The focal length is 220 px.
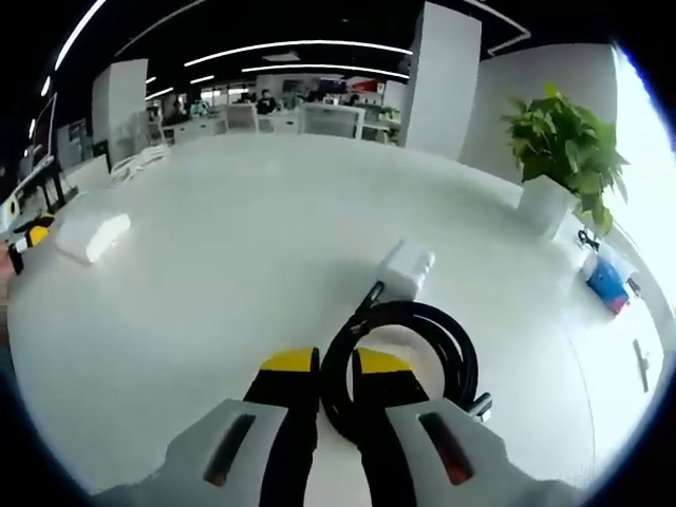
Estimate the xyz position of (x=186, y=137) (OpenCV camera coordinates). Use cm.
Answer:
(-199.5, -152.4, 215.5)

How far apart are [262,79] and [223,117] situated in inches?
119.06

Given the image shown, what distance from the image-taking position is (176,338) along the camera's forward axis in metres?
0.128

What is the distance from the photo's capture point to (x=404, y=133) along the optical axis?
2.517 meters

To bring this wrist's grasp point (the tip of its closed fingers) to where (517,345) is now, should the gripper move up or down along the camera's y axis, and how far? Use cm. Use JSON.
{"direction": "down", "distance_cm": 3.3}

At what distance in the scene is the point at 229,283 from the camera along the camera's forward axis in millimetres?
188

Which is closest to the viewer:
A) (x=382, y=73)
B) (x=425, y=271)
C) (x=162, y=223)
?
(x=425, y=271)

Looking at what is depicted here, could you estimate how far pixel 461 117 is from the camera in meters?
2.155

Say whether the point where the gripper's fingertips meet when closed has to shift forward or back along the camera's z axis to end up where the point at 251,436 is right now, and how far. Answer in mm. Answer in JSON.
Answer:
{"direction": "back", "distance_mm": 83}

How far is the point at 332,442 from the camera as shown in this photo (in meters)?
0.091

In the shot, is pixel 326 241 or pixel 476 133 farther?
pixel 476 133

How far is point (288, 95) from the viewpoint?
4.011 m

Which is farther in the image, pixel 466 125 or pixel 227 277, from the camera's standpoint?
pixel 466 125

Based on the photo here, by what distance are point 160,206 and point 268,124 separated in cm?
223.8

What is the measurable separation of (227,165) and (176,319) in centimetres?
41.8

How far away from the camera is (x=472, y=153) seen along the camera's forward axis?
267.5 cm

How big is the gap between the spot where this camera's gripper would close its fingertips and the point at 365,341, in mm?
15

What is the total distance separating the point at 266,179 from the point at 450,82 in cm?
293.4

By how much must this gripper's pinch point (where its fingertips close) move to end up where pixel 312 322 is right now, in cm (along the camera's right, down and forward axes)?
(-3.1, -0.2, 3.9)

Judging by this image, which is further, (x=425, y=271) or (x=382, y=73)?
(x=382, y=73)

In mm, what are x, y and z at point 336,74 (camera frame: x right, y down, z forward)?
(-32, -3889, 3718)

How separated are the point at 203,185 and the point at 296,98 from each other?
16.435 feet

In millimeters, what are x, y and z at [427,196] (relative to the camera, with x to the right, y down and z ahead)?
(175, -110, 404)

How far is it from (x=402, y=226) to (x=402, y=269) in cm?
16.7

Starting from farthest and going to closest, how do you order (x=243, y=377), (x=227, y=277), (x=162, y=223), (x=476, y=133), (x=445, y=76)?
(x=476, y=133), (x=445, y=76), (x=162, y=223), (x=227, y=277), (x=243, y=377)

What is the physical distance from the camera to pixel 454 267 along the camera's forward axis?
0.235 m

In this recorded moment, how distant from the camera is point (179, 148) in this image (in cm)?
64.7
